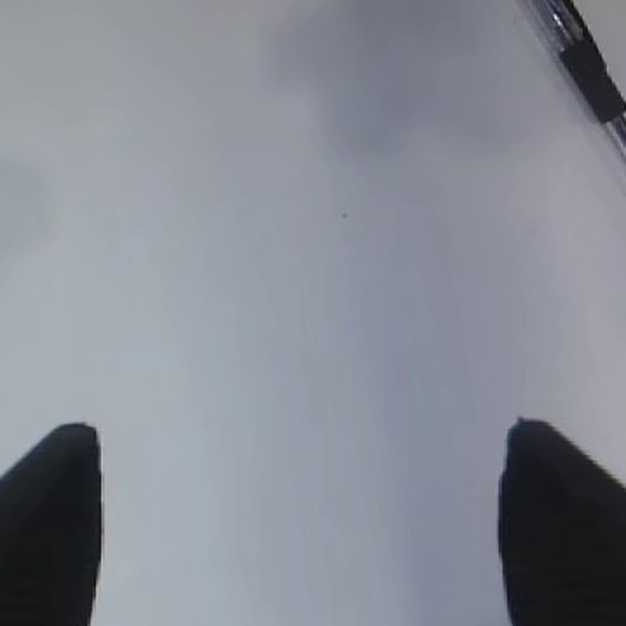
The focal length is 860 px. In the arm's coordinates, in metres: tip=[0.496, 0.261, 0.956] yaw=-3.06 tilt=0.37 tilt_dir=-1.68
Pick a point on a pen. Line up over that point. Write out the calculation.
Pen: pixel (558, 21)
Going straight down, the gripper lands at: (256, 346)
Error right in the image ≈ 0.105 m
Error up in the image ≈ 0.115 m
Image right, in the arm's axes = (cos(yaw), sin(yaw)) = (cos(-3.06), sin(-3.06)) = (-0.997, -0.082)
Image up, in the arm's axes = (-sin(yaw), cos(yaw)) = (0.082, -0.997)
Move = error right × image right + error up × image up = 0.105 × (-0.997, -0.082) + 0.115 × (0.082, -0.997) = (-0.095, -0.123) m
Goal = tip + move = (0.496, 0.261) + (-0.095, -0.123) = (0.401, 0.138) m
Distance to move = √((-0.095)² + (-0.123)²) = 0.155 m
Lined up before the move (within 0.02 m)? 0.155 ≥ 0.02, so no
